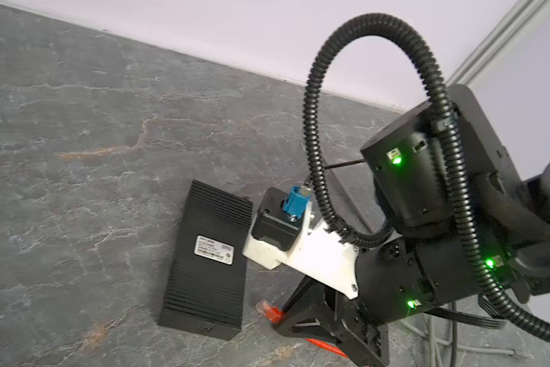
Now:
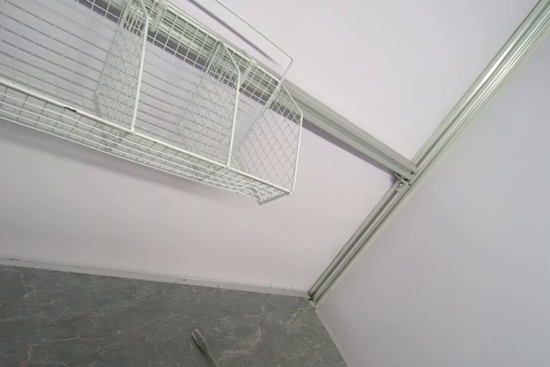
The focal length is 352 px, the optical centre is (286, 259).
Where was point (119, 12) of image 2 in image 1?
out of view
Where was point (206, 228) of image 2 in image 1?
[319, 1]
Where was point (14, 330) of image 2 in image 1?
[124, 101]
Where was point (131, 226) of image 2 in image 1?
out of view
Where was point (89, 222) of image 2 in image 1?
out of view
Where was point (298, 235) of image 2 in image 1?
[426, 24]
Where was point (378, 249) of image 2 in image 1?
[527, 48]
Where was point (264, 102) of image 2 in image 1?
out of view
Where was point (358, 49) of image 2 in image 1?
out of view
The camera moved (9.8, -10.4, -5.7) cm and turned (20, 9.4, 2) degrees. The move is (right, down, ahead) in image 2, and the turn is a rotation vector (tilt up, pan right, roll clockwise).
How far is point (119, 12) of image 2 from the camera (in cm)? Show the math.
Match in image 1: out of view, so can't triangulate
Depth by eye ≈ 39.1 cm
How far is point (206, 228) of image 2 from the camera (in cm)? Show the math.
Match in image 1: (319, 1)
Lens distortion: small, but non-square pixels can throw off triangulation
Depth by eye ≈ 67.7 cm
